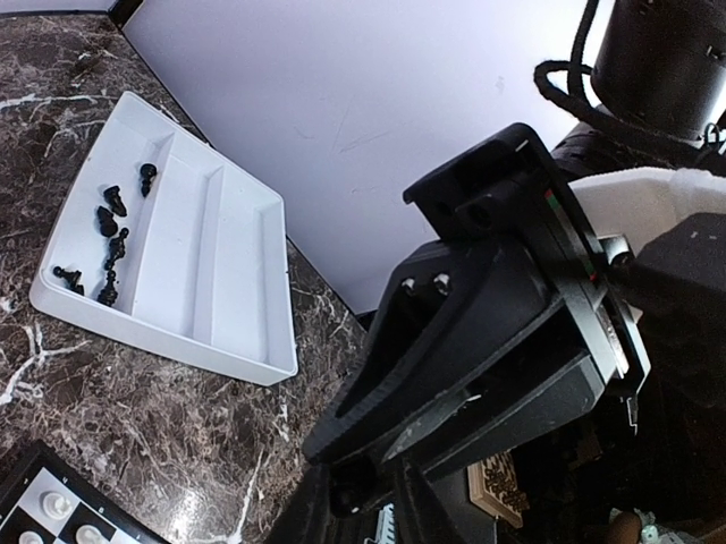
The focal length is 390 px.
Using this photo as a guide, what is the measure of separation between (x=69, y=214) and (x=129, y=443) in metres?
0.204

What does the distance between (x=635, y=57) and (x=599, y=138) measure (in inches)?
1.71

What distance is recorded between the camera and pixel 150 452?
0.257 meters

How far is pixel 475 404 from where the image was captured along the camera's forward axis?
10.0 cm

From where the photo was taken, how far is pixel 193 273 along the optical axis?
388 mm

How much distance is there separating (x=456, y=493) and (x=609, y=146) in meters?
0.673

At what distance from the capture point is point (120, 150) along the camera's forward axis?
36.8 centimetres

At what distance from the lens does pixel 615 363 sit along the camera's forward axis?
0.340ft

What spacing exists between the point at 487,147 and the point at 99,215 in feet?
1.132

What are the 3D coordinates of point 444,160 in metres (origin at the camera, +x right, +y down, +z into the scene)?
(0.139, -0.174, 0.572)

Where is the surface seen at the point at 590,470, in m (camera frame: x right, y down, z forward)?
(2.142, 1.782, 2.759)

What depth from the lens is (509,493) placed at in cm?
75.1

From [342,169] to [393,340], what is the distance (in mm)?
508

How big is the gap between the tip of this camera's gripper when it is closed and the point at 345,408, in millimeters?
22

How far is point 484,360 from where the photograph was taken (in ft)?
0.304

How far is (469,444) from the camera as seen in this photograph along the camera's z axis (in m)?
0.096

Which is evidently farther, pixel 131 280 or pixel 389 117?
pixel 389 117

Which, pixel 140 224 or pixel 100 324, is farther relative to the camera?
pixel 140 224

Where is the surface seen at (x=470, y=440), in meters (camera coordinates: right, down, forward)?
(0.032, 0.045, 0.096)

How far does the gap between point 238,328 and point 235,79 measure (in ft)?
1.285

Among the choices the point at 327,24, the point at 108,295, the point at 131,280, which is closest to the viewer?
the point at 108,295

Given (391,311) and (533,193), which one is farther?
(391,311)

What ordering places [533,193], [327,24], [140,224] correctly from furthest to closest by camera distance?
1. [327,24]
2. [140,224]
3. [533,193]

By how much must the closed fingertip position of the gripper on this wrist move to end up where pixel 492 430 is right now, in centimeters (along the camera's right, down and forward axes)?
(3.6, -1.1, 0.4)

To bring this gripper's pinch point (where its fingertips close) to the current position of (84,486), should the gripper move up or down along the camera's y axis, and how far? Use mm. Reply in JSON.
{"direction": "down", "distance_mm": 86}

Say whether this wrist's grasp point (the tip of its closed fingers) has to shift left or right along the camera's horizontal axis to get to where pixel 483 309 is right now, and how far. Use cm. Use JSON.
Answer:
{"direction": "right", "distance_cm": 3.0}

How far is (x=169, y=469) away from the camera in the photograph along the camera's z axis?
0.861 feet
